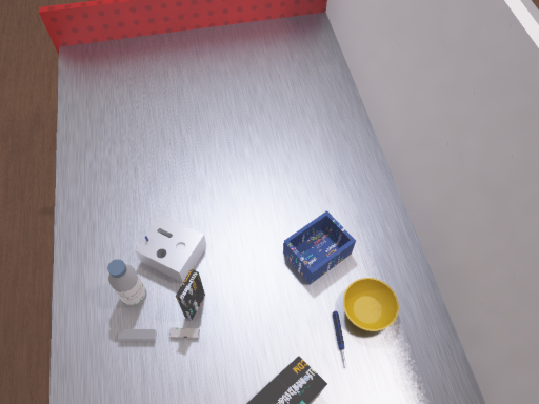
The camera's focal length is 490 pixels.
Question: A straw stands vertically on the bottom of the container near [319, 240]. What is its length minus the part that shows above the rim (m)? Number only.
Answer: 0.05

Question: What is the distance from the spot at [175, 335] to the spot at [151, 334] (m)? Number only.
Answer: 0.04

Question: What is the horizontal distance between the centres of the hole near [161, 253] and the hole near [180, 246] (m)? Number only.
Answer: 0.04

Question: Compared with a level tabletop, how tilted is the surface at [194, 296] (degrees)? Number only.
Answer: 90

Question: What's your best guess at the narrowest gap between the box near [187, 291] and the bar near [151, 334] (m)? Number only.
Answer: 0.06

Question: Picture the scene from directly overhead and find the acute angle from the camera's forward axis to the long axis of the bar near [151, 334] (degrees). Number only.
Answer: 89

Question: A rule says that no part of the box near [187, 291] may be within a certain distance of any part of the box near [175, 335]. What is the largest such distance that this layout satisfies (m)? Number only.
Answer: 0.02

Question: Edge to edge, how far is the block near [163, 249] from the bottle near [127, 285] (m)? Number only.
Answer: 0.04

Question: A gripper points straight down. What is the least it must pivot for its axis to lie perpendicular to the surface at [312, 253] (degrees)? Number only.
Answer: 0

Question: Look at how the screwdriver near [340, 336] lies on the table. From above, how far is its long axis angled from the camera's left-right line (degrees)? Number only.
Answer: 83

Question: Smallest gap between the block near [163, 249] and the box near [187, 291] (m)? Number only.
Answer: 0.04

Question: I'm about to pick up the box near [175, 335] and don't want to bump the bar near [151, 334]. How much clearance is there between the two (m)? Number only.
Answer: 0.03

